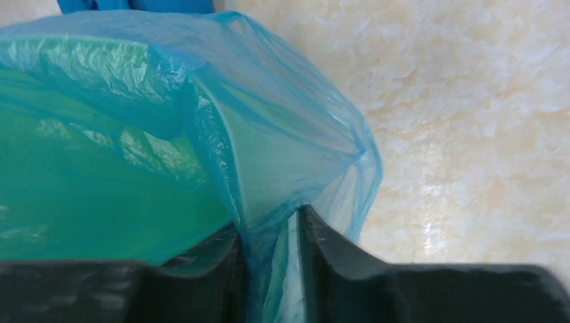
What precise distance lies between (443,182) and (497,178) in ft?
0.17

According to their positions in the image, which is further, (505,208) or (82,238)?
(505,208)

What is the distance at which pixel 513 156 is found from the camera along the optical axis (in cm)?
30.5

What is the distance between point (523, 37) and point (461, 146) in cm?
12.1

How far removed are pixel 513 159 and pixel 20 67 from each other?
40.2 centimetres

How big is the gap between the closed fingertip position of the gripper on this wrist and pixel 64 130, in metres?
0.19

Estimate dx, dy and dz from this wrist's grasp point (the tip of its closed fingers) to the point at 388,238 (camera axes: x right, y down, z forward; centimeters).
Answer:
(12.9, 7.0, 20.2)

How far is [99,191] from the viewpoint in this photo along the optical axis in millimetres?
248

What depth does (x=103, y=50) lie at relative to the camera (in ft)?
0.37

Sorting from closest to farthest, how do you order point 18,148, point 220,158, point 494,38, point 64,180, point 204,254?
1. point 204,254
2. point 220,158
3. point 18,148
4. point 64,180
5. point 494,38

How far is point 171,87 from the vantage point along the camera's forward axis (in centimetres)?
11.4

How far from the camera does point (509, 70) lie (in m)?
0.29

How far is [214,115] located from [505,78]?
1.056 ft

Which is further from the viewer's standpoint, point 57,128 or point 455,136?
point 455,136

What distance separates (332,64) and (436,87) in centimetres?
11.7

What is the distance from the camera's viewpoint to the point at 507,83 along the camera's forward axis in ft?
0.98

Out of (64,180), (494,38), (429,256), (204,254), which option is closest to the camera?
(204,254)

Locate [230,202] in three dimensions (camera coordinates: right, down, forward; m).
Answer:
(-0.022, 0.016, 0.116)

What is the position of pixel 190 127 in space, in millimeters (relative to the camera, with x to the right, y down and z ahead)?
(-40, -15, 123)

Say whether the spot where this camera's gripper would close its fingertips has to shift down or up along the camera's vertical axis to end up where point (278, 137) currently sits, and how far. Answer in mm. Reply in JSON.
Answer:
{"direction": "up", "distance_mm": 33}

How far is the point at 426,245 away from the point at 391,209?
0.06m

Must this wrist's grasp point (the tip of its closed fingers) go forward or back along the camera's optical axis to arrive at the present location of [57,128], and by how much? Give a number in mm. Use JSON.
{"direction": "forward", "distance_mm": 68}

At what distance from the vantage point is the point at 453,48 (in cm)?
30.5

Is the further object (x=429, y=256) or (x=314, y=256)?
(x=429, y=256)

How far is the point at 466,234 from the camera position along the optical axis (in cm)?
32.8

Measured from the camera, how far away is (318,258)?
0.259 ft

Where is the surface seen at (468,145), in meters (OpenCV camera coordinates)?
(0.200, -0.019, 0.315)
